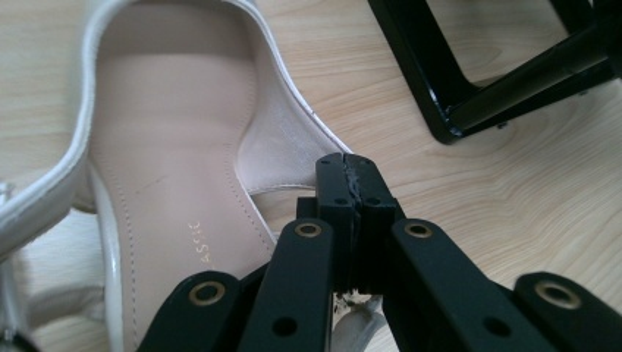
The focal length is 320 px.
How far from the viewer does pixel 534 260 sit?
21.0 cm

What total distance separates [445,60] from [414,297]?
19.3 centimetres

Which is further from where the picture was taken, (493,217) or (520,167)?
(520,167)

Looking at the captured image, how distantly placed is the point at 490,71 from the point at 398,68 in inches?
3.62

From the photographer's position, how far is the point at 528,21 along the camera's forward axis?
293 millimetres

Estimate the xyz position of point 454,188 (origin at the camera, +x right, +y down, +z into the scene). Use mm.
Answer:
(90, 8, 200)

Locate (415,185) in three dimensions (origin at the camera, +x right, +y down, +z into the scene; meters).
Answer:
(0.062, 0.006, 0.189)

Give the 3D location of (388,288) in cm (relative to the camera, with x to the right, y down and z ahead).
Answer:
(2.0, 2.9, 8.2)

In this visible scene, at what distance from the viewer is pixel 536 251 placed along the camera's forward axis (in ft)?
0.70

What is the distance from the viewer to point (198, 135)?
14.0cm

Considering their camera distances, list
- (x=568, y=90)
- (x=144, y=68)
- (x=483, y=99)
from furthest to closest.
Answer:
(x=568, y=90) > (x=483, y=99) > (x=144, y=68)

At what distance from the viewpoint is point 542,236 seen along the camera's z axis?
0.719 feet

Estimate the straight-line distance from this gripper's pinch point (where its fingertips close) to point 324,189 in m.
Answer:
0.02

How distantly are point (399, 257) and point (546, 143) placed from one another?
0.25m

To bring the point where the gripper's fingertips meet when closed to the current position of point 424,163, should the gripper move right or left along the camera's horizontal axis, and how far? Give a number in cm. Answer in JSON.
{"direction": "right", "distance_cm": 6.0}

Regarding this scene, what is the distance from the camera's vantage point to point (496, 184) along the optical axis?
8.52 inches

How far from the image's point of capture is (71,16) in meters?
0.14

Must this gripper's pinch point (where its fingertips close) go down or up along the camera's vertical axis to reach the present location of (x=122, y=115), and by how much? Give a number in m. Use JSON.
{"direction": "up", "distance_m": 0.026}

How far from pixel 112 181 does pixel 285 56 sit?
0.11 meters

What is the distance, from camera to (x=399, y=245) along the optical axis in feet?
0.23

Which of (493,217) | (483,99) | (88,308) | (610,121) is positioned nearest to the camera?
(88,308)

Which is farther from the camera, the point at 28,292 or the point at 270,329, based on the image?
the point at 28,292

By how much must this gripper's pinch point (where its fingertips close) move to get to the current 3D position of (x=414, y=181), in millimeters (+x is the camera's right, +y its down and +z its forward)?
(52, 1, 78)

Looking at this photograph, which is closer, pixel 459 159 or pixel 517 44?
pixel 459 159

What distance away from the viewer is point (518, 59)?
0.27 metres

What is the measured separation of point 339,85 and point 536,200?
0.17 meters

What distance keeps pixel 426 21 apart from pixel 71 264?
0.24 metres
